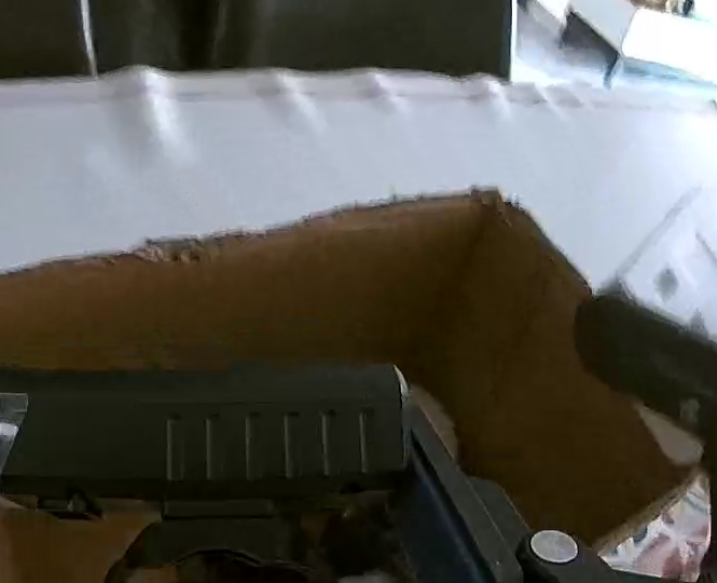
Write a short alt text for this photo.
Open box with torn edges by a white surface
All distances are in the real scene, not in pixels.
What is the direct line distance between point <295, 380> and point <239, 123>? No need to be exact.
Approx. 457 mm
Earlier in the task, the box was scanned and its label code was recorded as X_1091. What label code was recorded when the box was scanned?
X_1091
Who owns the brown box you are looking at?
Can't tell from the photo
Guess how far the open cardboard box at <304, 288> is from the lens. No need to be exact.
Approx. 259 mm
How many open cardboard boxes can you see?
I can see one open cardboard box.
I'd like to know the distance between point <316, 127> and point <590, 300>. No need to be exact.
Approx. 438 mm
What's the length of the vector from point <232, 213> to the open cardboard box at <304, 288>? No need to be exact.
Approx. 212 mm
